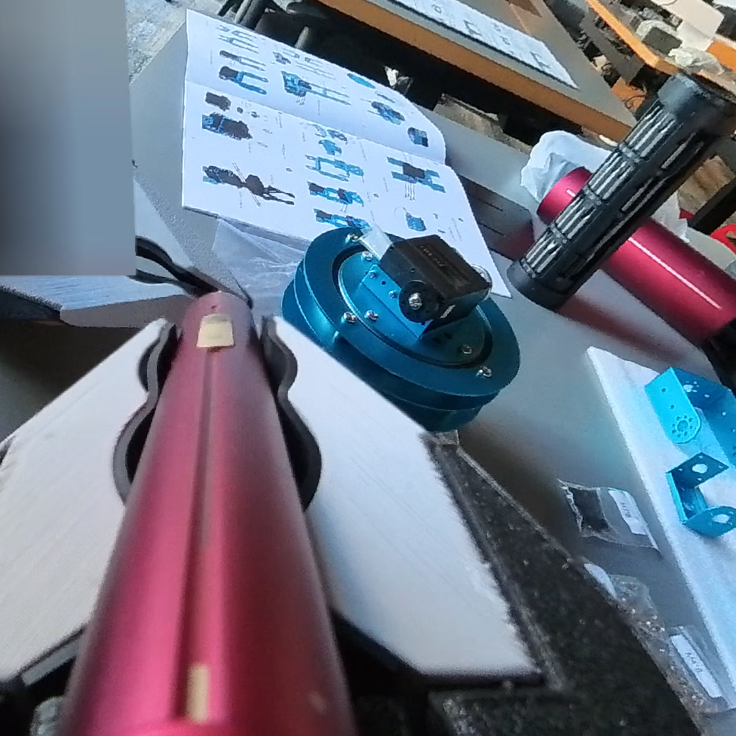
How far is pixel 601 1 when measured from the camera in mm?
3293

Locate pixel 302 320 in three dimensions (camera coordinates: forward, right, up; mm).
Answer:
(295, -34, 22)

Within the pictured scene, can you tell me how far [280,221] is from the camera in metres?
0.47

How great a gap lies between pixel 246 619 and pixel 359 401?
0.06m

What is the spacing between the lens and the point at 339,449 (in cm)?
9.4

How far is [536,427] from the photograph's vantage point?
0.44 meters

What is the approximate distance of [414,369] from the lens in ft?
0.93

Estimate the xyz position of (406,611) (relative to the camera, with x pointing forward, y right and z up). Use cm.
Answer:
(7.1, 0.4, -2.8)

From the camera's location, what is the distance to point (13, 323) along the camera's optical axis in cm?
27.7

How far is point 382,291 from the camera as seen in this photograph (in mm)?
305

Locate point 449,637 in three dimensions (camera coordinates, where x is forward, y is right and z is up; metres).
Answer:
(0.070, 0.008, -0.030)

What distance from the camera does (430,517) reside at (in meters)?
0.09

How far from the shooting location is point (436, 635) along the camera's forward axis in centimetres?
6.9
